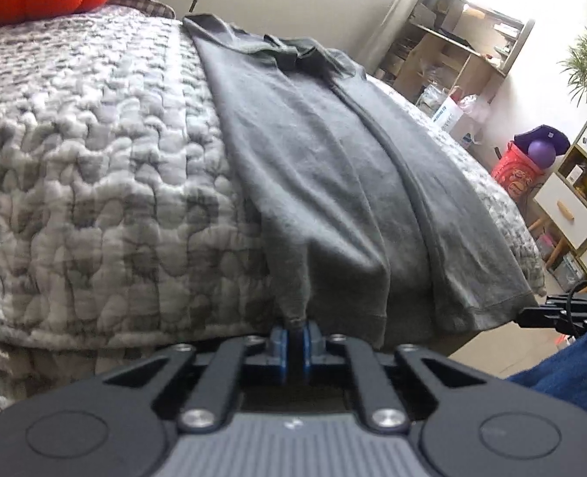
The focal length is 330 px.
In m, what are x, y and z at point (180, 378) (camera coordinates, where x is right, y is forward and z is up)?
(-0.031, 0.079, -0.038)

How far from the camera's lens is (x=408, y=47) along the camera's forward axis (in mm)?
2215

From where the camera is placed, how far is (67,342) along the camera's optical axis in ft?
0.41

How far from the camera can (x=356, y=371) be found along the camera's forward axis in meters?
0.08

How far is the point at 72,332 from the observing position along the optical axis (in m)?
0.13

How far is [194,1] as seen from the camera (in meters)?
1.32

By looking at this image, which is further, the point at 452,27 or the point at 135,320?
the point at 452,27

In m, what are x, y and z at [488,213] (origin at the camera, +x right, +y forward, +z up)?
(0.201, 0.293, 0.027)

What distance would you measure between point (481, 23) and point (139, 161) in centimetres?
290.4

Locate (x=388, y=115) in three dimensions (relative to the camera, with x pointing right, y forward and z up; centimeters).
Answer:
(11.7, 37.2, 15.3)

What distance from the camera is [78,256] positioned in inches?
5.34

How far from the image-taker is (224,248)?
0.17 metres

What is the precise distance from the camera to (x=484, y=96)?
74.84 inches

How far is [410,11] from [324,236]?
2.75 metres

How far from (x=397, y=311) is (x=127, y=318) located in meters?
0.17

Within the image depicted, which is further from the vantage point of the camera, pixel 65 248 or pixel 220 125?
pixel 220 125

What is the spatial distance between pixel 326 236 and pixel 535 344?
133.0 centimetres

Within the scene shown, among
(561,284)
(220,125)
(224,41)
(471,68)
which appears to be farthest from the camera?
(471,68)

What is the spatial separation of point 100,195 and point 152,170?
1.30 inches

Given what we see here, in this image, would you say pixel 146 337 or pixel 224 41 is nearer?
pixel 146 337

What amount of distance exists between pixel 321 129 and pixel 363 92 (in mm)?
196

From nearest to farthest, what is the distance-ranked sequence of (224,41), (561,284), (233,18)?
(224,41)
(561,284)
(233,18)

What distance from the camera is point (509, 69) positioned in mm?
1677
